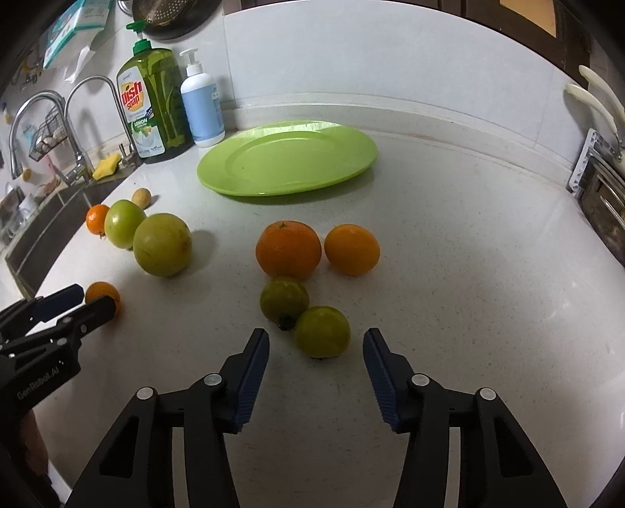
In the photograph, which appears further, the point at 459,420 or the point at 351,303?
the point at 351,303

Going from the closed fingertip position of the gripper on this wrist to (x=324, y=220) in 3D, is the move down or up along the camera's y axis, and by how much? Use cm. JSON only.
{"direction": "up", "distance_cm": 7.7}

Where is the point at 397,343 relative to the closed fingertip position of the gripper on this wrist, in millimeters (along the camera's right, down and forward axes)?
(48, 8, 5)

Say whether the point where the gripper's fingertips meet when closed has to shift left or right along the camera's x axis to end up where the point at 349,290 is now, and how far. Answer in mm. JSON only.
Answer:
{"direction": "right", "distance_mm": 21}

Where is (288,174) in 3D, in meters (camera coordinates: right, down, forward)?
(-0.030, -0.102, 0.249)

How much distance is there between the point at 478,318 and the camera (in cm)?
13.8

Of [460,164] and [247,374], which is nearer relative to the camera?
[247,374]

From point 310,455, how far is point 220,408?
6.5 centimetres

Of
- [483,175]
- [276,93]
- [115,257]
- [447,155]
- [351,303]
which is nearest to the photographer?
[351,303]

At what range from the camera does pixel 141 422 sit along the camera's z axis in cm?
4.6

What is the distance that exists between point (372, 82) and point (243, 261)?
355 mm

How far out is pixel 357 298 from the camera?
0.509ft

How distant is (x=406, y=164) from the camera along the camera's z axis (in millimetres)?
274

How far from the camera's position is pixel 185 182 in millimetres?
274

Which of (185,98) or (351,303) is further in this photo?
(185,98)

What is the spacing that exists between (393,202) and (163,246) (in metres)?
0.204

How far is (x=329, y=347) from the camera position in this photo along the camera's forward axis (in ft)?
0.384

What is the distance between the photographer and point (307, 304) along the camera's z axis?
13.3 centimetres

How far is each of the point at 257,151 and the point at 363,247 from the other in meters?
0.240

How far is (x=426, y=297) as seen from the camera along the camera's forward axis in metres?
0.153

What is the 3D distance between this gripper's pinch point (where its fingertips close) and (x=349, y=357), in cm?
2.3

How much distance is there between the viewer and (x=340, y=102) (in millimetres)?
336

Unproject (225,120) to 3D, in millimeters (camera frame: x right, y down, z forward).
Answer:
(-175, -287, 380)

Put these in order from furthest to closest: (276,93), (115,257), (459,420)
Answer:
(276,93), (115,257), (459,420)

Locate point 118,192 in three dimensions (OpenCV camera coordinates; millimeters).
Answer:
(-337, -130, 295)

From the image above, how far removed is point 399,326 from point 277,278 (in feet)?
0.263

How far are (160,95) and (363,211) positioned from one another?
374 millimetres
